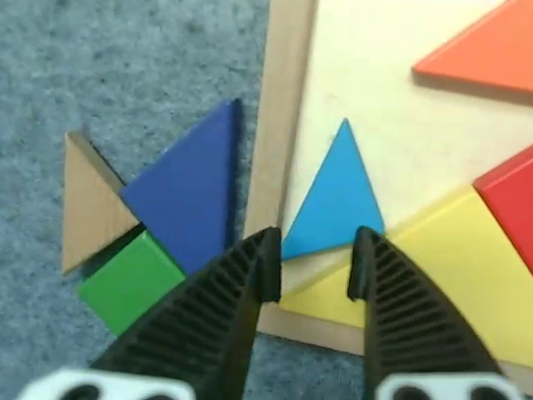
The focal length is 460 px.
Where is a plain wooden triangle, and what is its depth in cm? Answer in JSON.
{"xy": [92, 206], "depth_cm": 14.1}
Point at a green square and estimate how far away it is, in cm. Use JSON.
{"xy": [132, 284], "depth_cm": 14.6}
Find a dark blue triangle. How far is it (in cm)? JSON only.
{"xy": [192, 186], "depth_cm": 13.6}
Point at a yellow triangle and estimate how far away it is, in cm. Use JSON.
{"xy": [463, 288], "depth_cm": 13.0}
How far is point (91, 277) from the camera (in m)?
0.148
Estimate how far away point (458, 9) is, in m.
0.121
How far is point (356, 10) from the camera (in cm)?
12.4
